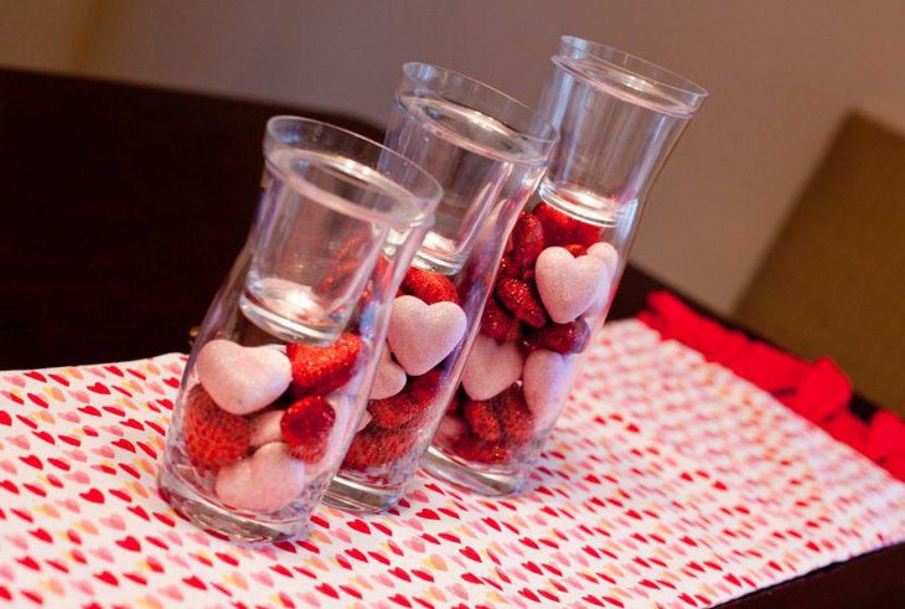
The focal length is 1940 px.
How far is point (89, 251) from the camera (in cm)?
119.0
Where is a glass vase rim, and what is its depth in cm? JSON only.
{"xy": [388, 217], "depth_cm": 83.2}
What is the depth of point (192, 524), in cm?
89.7
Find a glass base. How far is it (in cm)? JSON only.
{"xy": [222, 515], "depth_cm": 89.4}
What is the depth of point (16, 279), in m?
1.09
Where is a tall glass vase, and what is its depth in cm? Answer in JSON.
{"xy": [562, 259], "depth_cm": 100.9}
